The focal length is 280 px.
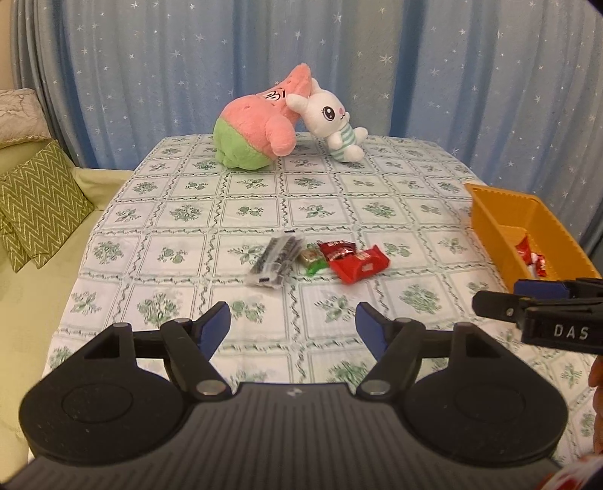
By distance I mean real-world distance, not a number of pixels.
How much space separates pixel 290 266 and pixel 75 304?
27.3cm

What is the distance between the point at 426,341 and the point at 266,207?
36.0cm

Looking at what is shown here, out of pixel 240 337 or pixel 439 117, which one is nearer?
pixel 240 337

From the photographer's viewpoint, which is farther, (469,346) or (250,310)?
(250,310)

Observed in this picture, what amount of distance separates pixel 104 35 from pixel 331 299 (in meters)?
1.167

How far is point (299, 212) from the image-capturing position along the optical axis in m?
0.420

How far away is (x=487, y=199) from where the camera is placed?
408 mm

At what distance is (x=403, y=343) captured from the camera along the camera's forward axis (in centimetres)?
8.0

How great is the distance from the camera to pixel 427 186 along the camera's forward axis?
1.681ft

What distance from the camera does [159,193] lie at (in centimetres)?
44.8

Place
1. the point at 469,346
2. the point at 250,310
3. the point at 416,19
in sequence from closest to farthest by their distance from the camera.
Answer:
1. the point at 469,346
2. the point at 250,310
3. the point at 416,19

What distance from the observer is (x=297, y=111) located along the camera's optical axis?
0.488 metres

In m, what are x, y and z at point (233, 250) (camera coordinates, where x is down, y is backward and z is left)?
(0.015, -0.356, 0.077)

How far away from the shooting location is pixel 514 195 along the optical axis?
403 millimetres

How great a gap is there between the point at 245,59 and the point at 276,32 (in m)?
0.162

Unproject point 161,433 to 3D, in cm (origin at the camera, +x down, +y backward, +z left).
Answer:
(3.9, -4.2, 2.7)

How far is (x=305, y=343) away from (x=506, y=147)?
938mm

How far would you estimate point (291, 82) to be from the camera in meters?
0.488

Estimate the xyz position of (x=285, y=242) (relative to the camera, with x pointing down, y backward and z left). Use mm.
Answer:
(5, -332, 10)

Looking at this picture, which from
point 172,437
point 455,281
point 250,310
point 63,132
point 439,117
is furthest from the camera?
point 63,132

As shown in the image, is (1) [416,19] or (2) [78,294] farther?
(1) [416,19]

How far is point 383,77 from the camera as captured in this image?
0.627m

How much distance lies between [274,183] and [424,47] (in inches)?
24.59
